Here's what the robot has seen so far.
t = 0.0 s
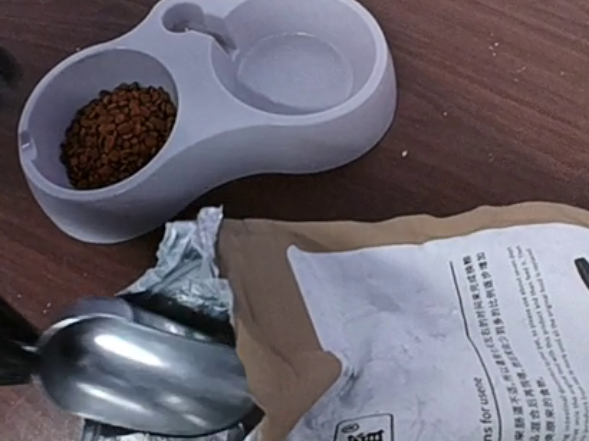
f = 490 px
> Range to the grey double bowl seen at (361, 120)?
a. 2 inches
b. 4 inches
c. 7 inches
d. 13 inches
d. 13 inches
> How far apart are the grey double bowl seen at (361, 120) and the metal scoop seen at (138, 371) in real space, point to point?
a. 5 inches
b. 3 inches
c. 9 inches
c. 9 inches
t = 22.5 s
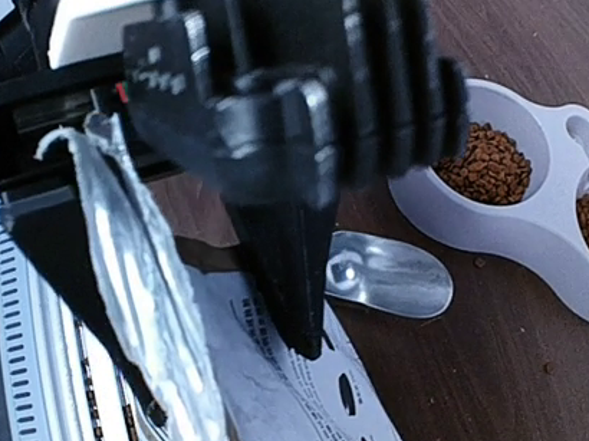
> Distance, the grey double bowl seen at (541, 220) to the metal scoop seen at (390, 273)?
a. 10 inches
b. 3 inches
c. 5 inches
c. 5 inches
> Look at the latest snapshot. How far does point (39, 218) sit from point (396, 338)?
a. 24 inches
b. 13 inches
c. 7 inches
b. 13 inches
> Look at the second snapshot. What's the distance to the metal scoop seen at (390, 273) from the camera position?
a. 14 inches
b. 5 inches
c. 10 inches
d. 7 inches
a. 14 inches
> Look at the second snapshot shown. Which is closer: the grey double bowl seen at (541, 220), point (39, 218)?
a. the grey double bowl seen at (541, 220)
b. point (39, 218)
b. point (39, 218)
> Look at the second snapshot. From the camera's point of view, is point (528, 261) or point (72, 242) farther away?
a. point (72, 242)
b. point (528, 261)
b. point (528, 261)
